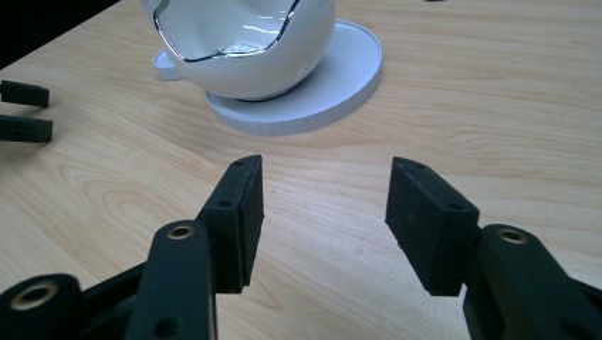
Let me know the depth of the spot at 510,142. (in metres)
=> I'd estimate 0.202 metres.
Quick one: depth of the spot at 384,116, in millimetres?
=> Looks like 240 millimetres.
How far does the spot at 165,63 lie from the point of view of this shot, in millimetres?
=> 342 millimetres.
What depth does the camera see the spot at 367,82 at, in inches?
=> Estimated at 9.7 inches.
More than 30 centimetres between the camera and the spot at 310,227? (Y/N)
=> N.
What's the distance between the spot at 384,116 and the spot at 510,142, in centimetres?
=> roughly 8.6 centimetres
